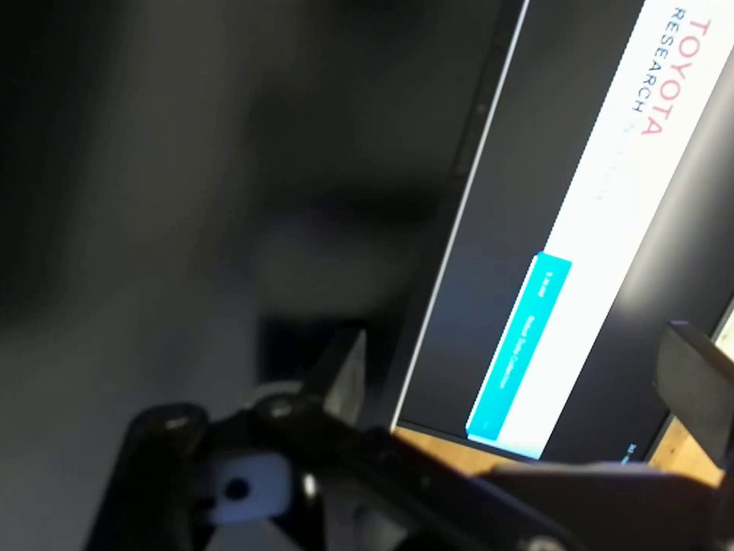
Question: From where the camera stands, is the spot at [348, 328] or the spot at [321, 405] closer?
Answer: spot at [321, 405]

Question: Who is nearer to the camera, the spot at [708, 364] or the spot at [605, 115]?
Answer: spot at [708, 364]

Question: The spot at [631, 53] is how far from the spot at [348, 328] in centimeters? Digits only.
Answer: 116.5

Question: What's the depth to the spot at [552, 381] in centimeters? Digits only.
Answer: 132.1

Question: is the spot at [468, 350] more distant from the lens than the spot at [631, 53]
(yes/no)
Answer: yes

